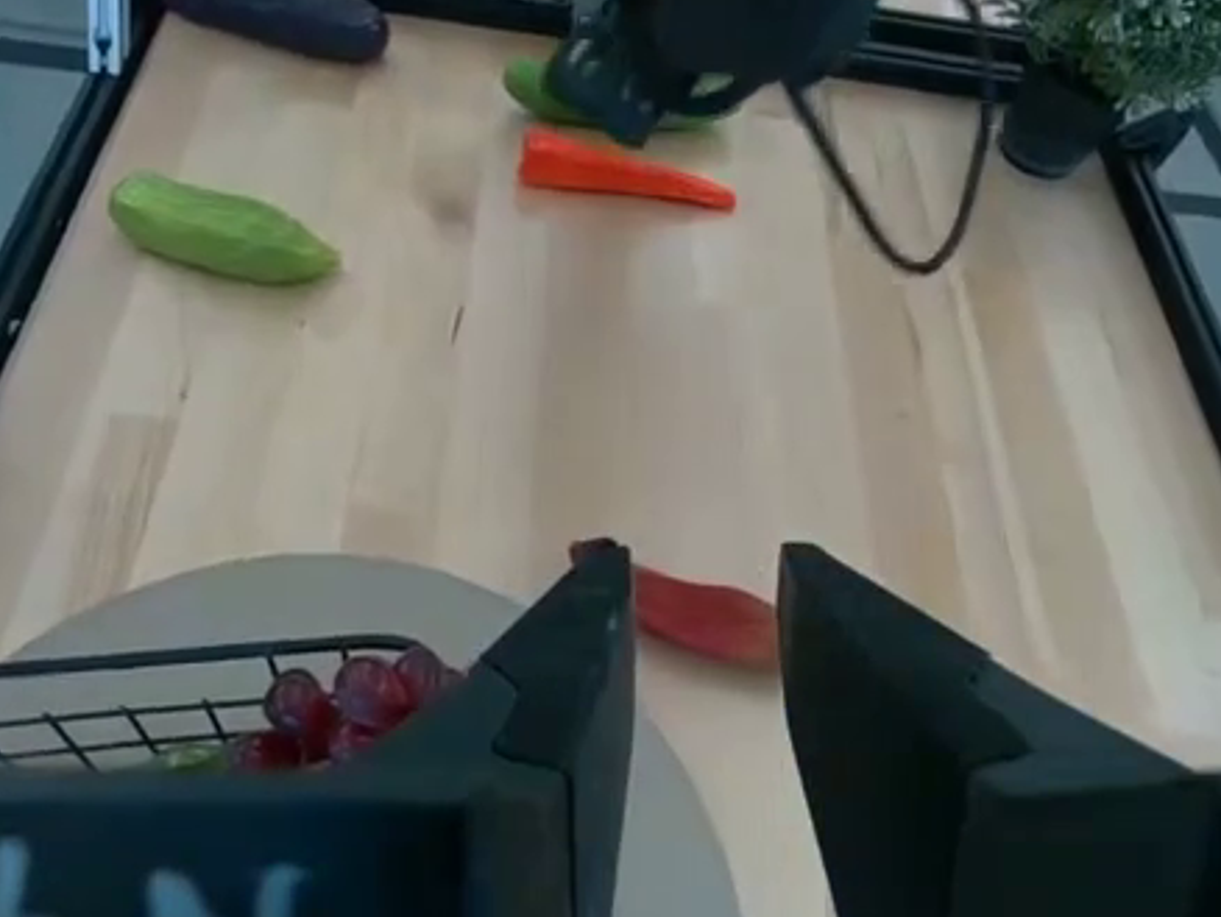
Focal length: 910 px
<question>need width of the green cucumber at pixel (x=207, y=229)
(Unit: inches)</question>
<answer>1.7 in</answer>
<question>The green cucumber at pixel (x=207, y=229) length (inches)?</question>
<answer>5.0 in</answer>
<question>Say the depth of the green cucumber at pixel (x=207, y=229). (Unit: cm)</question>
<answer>49.5 cm</answer>
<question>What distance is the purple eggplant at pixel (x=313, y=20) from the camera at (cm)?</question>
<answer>61.0 cm</answer>
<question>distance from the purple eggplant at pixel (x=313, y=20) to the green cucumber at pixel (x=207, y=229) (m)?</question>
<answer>0.207 m</answer>
